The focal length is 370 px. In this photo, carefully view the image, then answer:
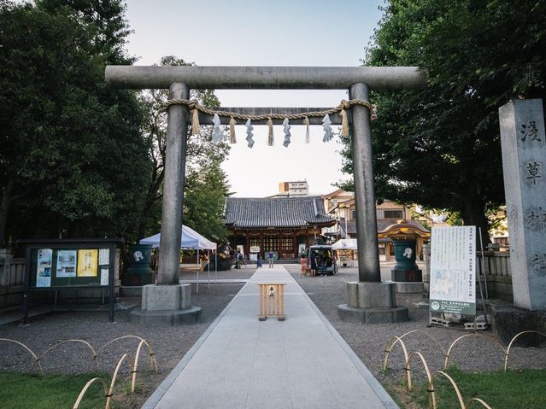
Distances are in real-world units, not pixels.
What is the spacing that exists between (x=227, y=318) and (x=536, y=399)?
6352 mm

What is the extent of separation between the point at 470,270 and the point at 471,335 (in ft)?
4.30

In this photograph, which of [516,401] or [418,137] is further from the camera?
[418,137]

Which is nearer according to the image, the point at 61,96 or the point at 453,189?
the point at 61,96

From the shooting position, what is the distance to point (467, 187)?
13062 millimetres

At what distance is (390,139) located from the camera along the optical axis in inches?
516

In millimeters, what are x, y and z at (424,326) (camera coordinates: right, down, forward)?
(3277, 2648, 7925)

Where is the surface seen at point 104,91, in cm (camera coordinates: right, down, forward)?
(-545, -365, 1184)

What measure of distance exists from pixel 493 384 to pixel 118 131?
11758mm

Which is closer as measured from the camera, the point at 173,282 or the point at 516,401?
the point at 516,401

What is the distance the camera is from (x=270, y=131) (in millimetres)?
9071

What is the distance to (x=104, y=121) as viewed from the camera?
11.1 m

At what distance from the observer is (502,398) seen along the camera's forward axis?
13.1 feet

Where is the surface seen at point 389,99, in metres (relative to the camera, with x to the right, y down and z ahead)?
(4.03, -3.64, 12.68)

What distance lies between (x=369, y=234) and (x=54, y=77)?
9.55 meters

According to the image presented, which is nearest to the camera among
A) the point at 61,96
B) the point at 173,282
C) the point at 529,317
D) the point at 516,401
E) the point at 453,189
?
the point at 516,401

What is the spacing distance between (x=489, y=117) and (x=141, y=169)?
10648 mm

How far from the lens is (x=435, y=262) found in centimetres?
808

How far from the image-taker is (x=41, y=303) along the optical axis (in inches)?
443

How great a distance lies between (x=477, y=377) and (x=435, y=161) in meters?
9.56

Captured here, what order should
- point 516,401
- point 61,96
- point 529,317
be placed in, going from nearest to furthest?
point 516,401 → point 529,317 → point 61,96

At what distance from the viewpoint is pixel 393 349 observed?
20.1 ft

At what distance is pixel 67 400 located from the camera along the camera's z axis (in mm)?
4052
